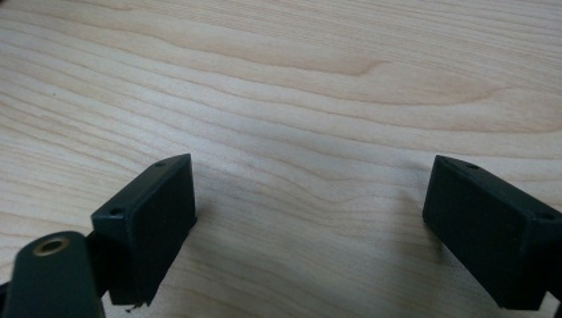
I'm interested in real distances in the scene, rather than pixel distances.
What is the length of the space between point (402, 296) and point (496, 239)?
0.037 meters

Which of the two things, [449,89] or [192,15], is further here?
[192,15]

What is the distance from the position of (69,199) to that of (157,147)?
3.5 centimetres

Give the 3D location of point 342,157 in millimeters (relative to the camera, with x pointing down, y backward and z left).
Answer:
(-1, -111, -24)

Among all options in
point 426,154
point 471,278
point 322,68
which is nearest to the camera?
point 471,278

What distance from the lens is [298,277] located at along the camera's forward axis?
0.300ft

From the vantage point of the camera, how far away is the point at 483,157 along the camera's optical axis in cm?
11.0

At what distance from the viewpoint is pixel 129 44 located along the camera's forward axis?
0.142 meters

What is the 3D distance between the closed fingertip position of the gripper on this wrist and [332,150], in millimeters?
15

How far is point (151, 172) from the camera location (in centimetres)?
7.3

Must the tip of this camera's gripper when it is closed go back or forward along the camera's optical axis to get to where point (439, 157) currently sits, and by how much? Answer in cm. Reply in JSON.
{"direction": "back", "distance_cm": 3.0}

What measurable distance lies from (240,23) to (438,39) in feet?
0.324

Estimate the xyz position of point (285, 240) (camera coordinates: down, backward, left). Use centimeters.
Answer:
(2.8, -9.7, -0.2)

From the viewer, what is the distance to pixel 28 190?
0.106 metres

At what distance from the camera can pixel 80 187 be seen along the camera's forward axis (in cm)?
10.7

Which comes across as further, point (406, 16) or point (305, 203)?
point (406, 16)

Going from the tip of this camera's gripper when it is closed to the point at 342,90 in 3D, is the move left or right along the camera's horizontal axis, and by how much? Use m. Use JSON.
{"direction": "right", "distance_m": 0.018}

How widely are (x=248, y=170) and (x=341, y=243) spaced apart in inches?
1.66

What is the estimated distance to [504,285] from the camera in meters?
0.061

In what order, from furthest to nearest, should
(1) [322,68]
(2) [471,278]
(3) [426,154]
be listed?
(1) [322,68] > (3) [426,154] > (2) [471,278]

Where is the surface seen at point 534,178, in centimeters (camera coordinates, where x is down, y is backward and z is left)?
(0.7, -10.6, -9.4)

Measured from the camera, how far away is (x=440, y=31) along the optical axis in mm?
143

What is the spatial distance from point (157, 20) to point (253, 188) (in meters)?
0.109

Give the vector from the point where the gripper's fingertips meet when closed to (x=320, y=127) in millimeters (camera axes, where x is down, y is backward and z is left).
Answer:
(-19, -5, -7)

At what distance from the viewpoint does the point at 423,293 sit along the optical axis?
0.089 meters

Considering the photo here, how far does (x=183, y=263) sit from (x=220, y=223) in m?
0.017

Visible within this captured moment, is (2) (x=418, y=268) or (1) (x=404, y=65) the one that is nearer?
(2) (x=418, y=268)
